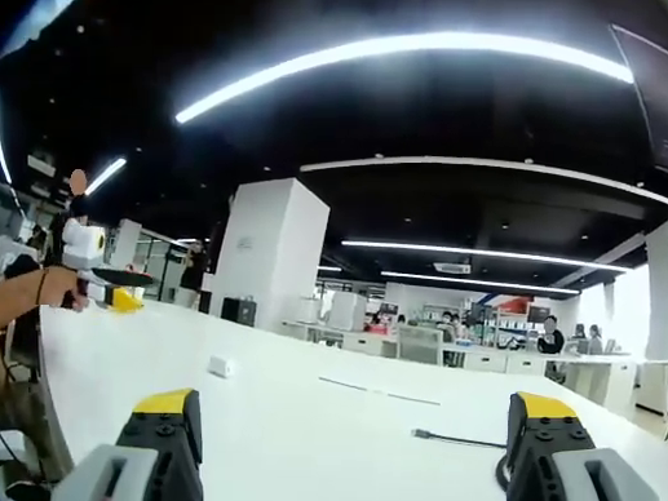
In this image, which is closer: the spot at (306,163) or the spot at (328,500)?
the spot at (328,500)
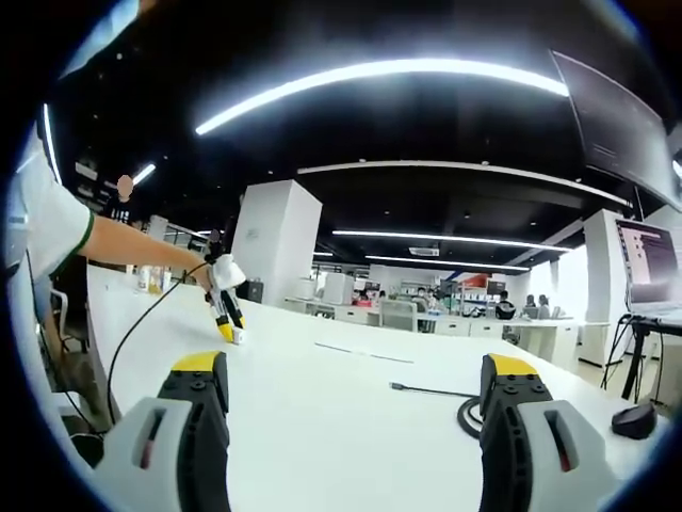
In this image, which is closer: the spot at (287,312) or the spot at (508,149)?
the spot at (287,312)
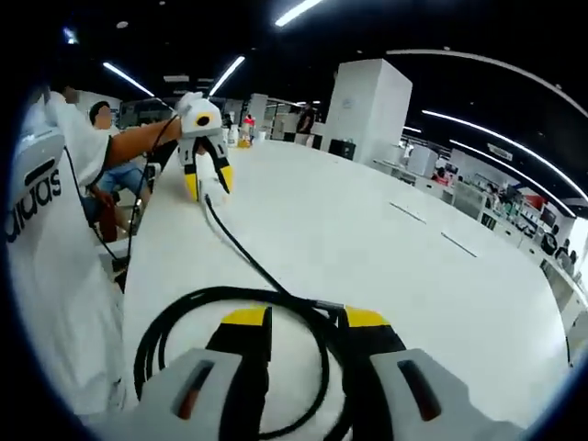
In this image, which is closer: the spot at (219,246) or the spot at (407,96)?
the spot at (219,246)
